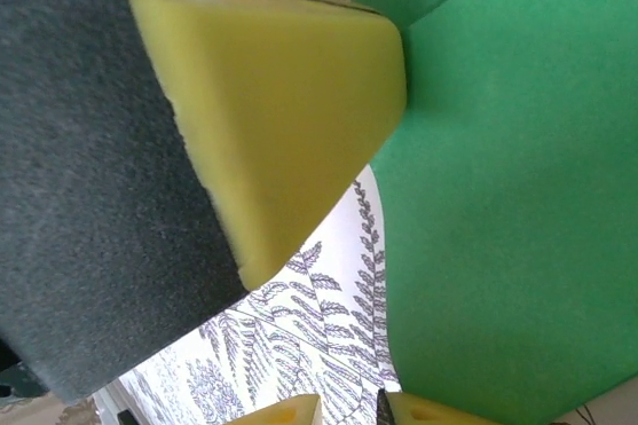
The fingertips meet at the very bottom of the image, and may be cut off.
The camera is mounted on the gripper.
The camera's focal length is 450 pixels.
The vertical component of the paper at (538,197)'s offset from the gripper axis, in the wrist image, is 0.051 m up.
The lateral move that lines the hand up with the paper at (538,197) is 0.026 m right.
